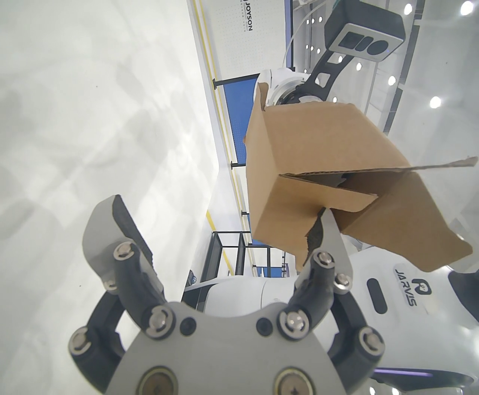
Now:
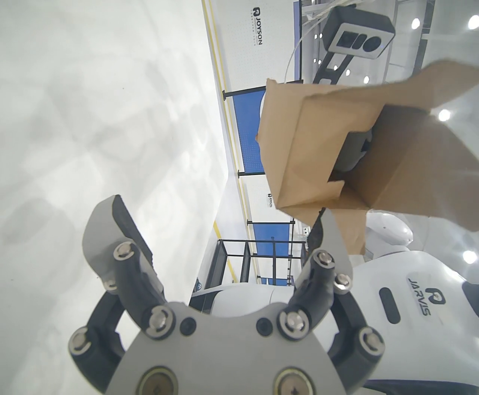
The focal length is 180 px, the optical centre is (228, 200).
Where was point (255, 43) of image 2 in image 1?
[245, 29]
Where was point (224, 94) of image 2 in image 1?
[215, 83]
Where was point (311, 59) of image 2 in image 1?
[303, 45]
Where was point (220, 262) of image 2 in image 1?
[215, 254]
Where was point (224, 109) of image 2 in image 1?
[215, 99]
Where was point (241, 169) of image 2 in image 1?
[234, 160]
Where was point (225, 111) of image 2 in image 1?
[216, 100]
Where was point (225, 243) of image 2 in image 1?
[220, 235]
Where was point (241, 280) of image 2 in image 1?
[237, 272]
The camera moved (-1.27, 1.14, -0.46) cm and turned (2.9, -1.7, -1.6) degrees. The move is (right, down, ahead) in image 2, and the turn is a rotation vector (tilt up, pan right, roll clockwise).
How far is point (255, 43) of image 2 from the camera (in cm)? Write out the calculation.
In image 1: (245, 29)
Lens distortion: too large to triangulate
Depth by eye ≈ 228.4 cm
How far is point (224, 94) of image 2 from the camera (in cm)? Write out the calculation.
In image 1: (215, 83)
Lens distortion: small
Without the rotation = (215, 83) rotated by (-2.9, 1.7, 1.6) degrees = (224, 95)
Shift in y = 95 - 94 = 1 px, too small to triangulate
Depth by eye ≈ 277.1 cm
